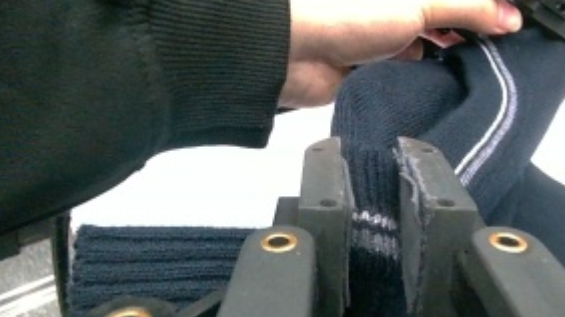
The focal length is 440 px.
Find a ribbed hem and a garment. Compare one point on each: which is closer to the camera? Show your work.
Ribbed hem: pixel (221, 7), depth ≈ 15.6 cm
Garment: pixel (77, 73), depth ≈ 13.2 cm
Compare the depths: 13.2 < 15.6
Closer to the camera: garment
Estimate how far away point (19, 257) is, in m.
1.166
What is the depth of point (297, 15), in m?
0.178
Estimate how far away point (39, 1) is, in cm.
12.4
